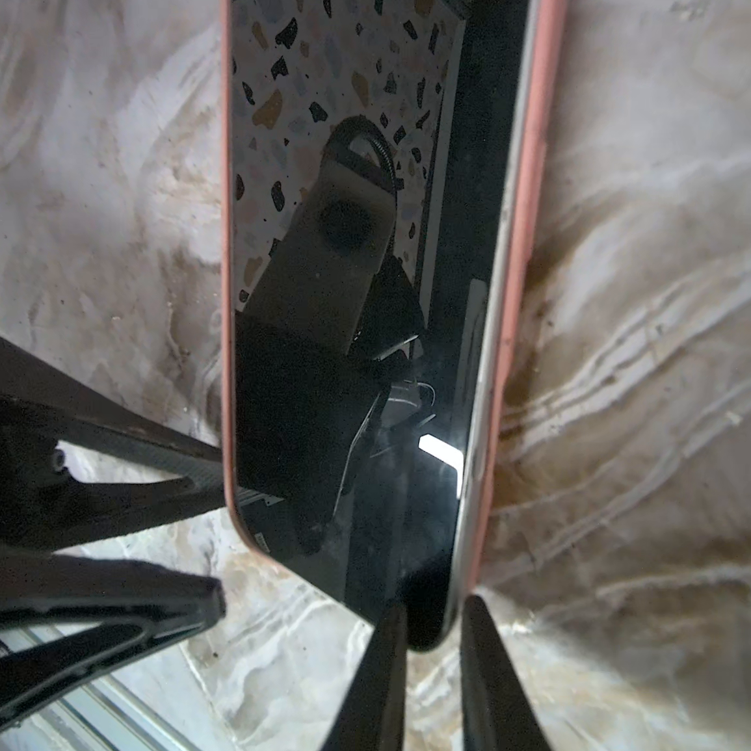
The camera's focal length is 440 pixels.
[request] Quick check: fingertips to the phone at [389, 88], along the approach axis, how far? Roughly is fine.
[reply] 4 centimeters
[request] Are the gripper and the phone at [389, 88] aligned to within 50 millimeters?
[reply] nope
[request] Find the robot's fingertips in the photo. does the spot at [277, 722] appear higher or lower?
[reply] lower
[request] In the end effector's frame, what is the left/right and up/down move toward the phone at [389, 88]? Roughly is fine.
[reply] left 1 centimeter, up 10 centimeters
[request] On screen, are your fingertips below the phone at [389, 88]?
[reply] yep
